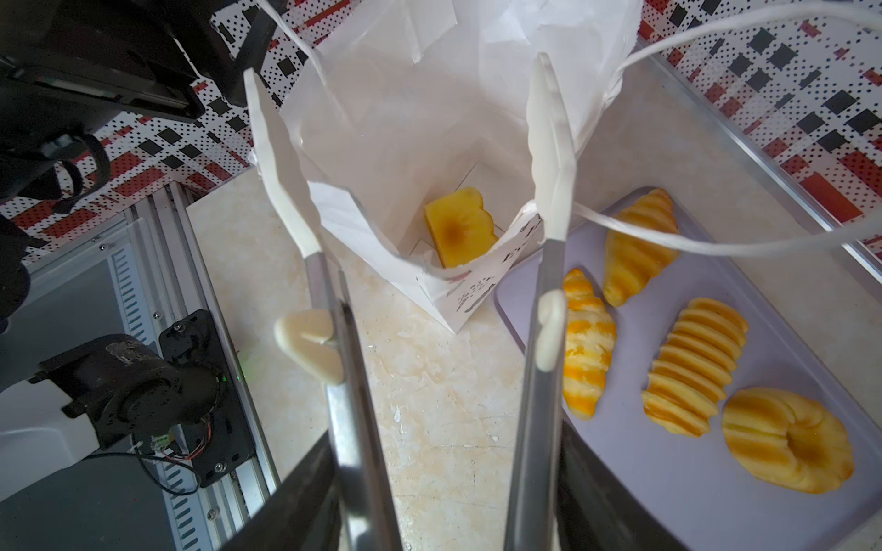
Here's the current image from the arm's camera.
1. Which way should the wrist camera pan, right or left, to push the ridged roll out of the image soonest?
left
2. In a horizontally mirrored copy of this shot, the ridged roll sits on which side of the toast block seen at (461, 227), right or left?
left
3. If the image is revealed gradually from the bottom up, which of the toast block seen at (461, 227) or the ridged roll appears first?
the ridged roll
